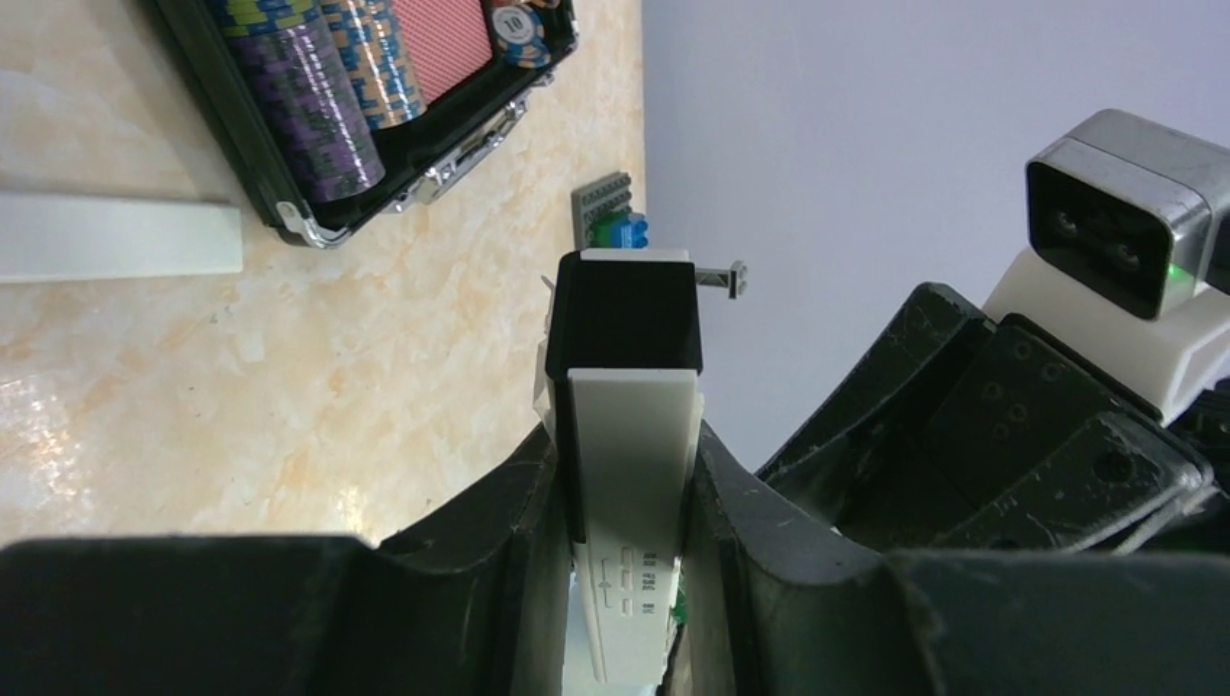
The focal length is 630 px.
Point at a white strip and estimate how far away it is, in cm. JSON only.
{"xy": [74, 238], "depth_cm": 21.0}
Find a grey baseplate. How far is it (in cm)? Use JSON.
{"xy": [599, 199], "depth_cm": 61.3}
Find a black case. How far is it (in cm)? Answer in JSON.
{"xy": [432, 148], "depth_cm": 32.3}
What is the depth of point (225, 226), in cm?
26.1
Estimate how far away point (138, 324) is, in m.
0.233
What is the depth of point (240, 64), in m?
0.232
